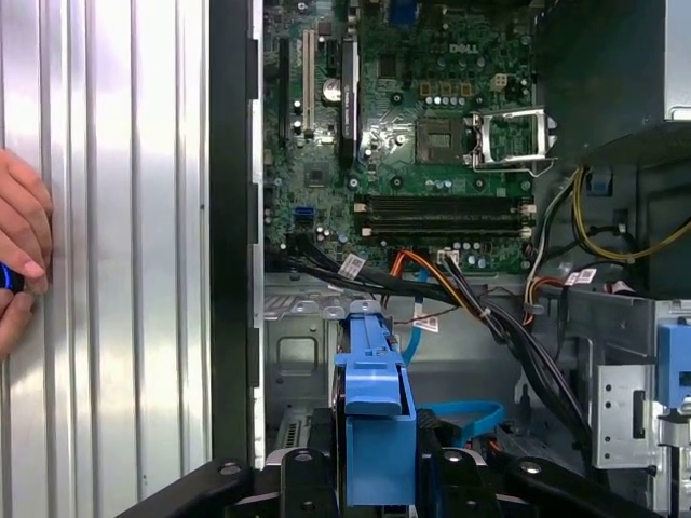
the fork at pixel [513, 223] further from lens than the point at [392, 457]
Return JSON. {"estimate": null}
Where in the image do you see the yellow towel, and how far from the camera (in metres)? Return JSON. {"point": null, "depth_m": null}
